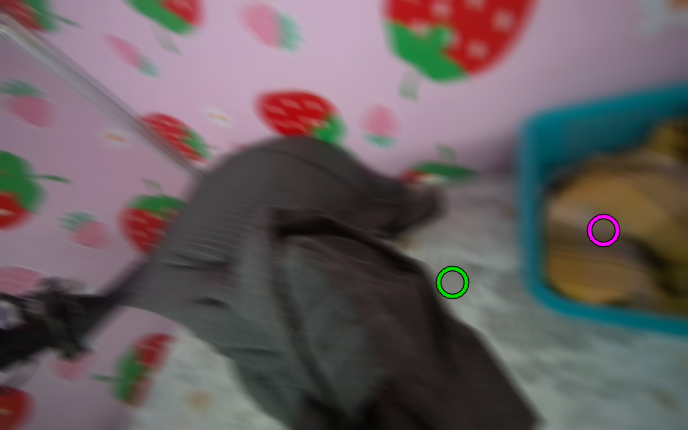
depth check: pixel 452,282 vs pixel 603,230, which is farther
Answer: pixel 452,282
